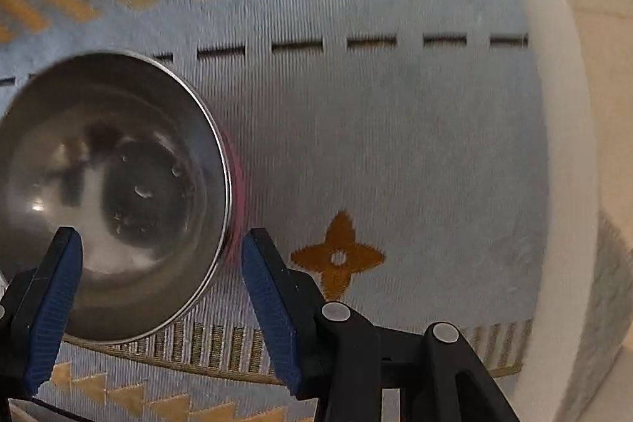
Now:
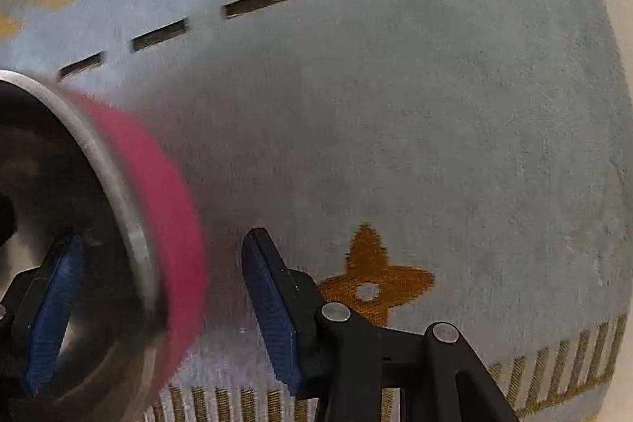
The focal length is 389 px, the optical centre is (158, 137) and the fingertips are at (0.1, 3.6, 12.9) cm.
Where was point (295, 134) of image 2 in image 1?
[303, 142]
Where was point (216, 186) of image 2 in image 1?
[242, 168]
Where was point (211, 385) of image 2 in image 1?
[210, 321]
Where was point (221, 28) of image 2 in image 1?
[266, 58]
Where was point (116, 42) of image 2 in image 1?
[186, 49]
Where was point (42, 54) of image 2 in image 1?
[116, 42]
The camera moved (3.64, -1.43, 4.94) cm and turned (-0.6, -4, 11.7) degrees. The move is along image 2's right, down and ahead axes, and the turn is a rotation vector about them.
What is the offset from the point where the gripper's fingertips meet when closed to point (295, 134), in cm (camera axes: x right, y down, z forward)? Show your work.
Same point in image 1: (303, 142)
Lens distortion: too large to triangulate
Depth: about 12.2 cm
Right of the camera: about 4.5 cm
Down from the camera: about -0.1 cm
From the fingertips = (right, down, depth) - fingertips = (4.5, -0.1, 12.2) - (0.1, 3.6, 12.9) = (4.4, -3.7, -0.7) cm
Between the fingers? no
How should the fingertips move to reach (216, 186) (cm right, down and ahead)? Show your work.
Same point in image 1: (242, 168)
Lens distortion: small
With the camera's turn undone = (242, 168) rotated by (0.6, 4, -11.7) degrees = (275, 144)
Parallax in x = 275 - 216 = 59 px
Pixels from centre = 275 - 158 = 117 px
Depth = (focal length * move right - pixels from centre * move ahead) / parallax = (389 * 3.64 - 117 * 4.94) / 59 = (1415.96 - 577.98) / 59 = 837.98 / 59 = 14.2 cm
Right of the camera = (x - centre x) * depth / focal length = (216 - 158) * 14.2 / 389 = 2.1 cm
Down from the camera = (y - centre y) * depth / focal length = (186 - 137) * 14.2 / 389 = 1.8 cm
From the fingertips = (right, down, depth) - fingertips = (2.1, 1.8, 14.2) - (0.1, 3.6, 12.9) = (2.0, -1.8, 1.3) cm
Between the fingers? no
